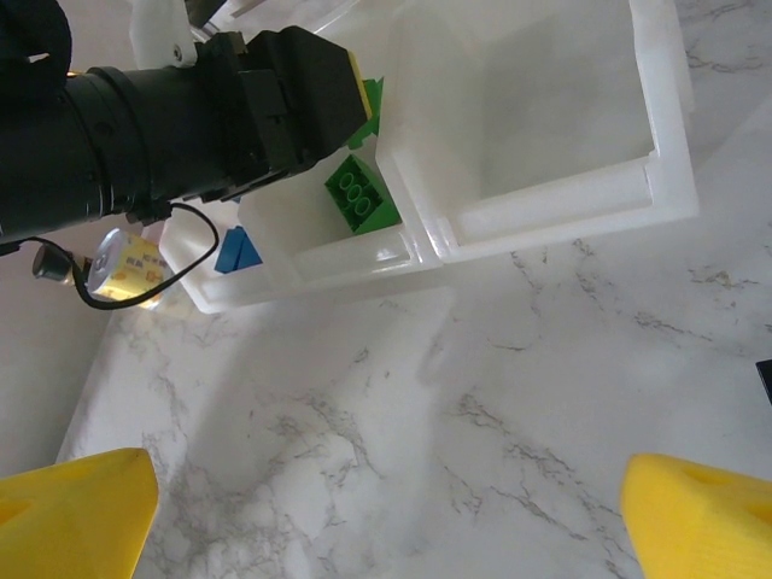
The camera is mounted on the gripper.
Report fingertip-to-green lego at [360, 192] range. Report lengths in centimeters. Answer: 25.9 centimeters, roughly.
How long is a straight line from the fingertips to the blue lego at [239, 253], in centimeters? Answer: Something like 32.6 centimeters.
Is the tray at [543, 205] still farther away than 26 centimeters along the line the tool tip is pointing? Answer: no
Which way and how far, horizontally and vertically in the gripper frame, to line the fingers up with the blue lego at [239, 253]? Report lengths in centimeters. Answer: Move 12.4 centimeters left and 6.1 centimeters down.
